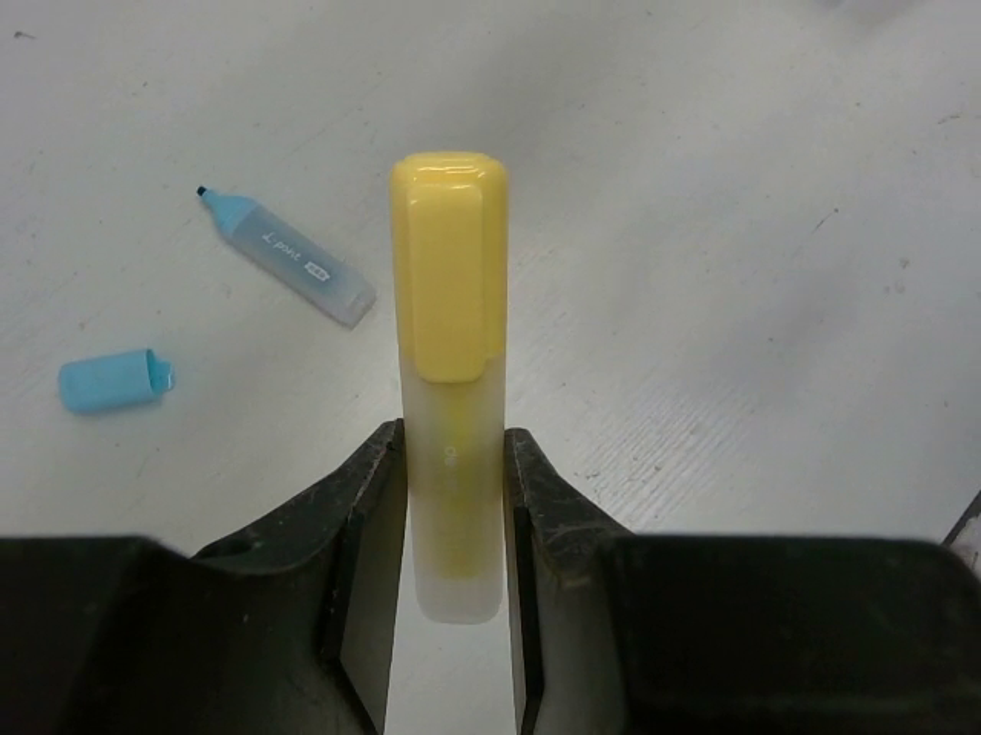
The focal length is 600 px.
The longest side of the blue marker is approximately 103 mm.
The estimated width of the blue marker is 24 mm.
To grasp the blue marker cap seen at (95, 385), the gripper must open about 24 mm.
